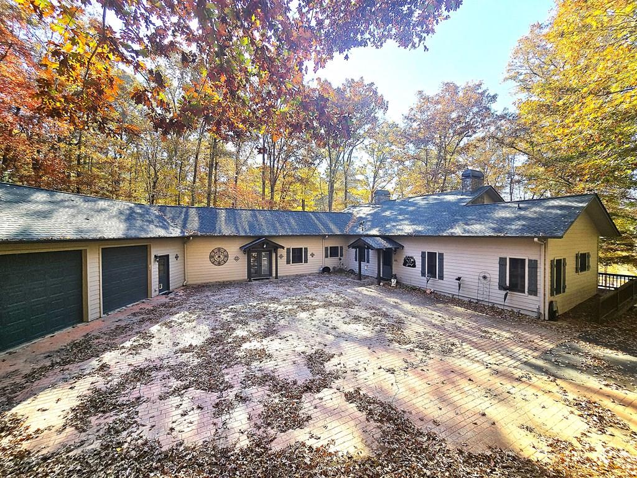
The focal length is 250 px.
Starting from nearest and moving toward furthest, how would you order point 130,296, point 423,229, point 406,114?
1. point 130,296
2. point 423,229
3. point 406,114

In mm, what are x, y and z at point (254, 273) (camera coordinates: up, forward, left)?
(-2087, 15008, 3853)

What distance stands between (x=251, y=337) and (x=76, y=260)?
19.5 feet

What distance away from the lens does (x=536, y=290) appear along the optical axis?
868cm

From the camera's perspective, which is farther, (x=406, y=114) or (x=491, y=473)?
(x=406, y=114)

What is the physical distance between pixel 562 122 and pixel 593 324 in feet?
23.8

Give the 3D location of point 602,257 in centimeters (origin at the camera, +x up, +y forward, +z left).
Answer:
(-101, 1372, -1569)

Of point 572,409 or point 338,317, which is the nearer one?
point 572,409

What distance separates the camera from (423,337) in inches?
281

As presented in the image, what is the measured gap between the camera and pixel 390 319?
849 cm

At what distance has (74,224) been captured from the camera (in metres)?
7.54

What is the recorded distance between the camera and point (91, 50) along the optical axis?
396 centimetres

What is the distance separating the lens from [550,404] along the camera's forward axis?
14.4 feet

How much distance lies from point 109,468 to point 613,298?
1430 cm

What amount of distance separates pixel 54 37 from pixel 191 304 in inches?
601

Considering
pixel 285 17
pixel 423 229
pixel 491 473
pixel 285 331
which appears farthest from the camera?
pixel 423 229

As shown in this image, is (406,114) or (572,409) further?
(406,114)

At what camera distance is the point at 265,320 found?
823 centimetres

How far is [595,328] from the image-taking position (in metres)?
7.94

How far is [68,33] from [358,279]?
46.6ft

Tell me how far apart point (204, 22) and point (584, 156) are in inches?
616

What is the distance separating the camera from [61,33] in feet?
11.5

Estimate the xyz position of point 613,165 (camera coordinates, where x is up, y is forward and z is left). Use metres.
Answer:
(2.84, 9.63, -11.45)
